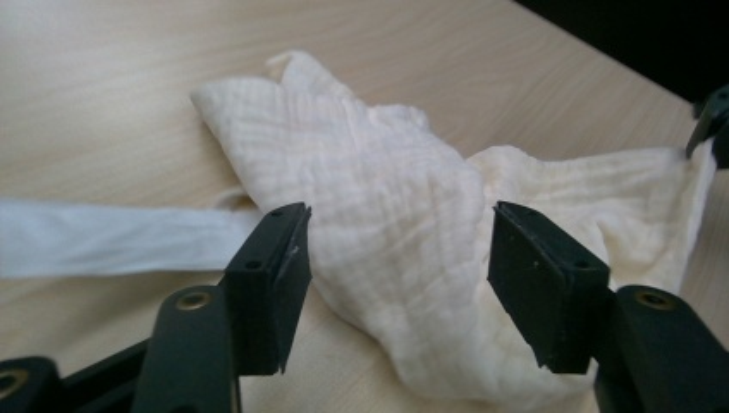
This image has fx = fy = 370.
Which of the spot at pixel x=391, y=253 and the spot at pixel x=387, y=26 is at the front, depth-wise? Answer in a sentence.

The spot at pixel x=391, y=253 is the nearer one.

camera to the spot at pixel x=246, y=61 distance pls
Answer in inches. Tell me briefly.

Somewhere near 9.8 in.

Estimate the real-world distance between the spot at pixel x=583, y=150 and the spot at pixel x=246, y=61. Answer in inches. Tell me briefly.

About 10.2 in.

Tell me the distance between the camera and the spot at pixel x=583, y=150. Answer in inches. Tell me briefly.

Around 11.4 in.

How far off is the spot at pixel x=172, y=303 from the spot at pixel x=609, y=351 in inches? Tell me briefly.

Just about 3.1 in.

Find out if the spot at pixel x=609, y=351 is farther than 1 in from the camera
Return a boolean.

true

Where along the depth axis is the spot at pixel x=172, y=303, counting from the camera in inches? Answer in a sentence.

It's about 2.7 in away.

